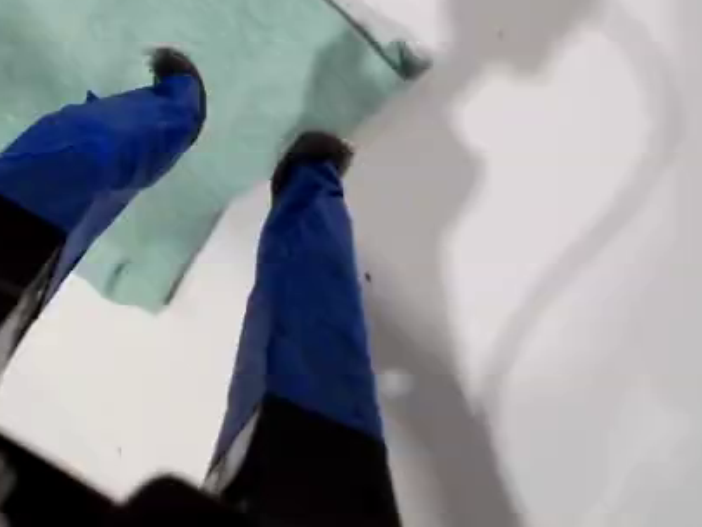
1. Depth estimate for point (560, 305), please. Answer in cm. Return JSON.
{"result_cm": 31.6}
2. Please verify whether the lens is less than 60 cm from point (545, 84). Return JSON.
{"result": true}
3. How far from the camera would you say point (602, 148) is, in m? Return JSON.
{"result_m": 0.299}
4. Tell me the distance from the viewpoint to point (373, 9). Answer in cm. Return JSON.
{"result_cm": 30.8}
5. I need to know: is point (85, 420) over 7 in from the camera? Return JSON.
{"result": true}
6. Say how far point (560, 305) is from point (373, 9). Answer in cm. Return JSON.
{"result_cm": 12.7}
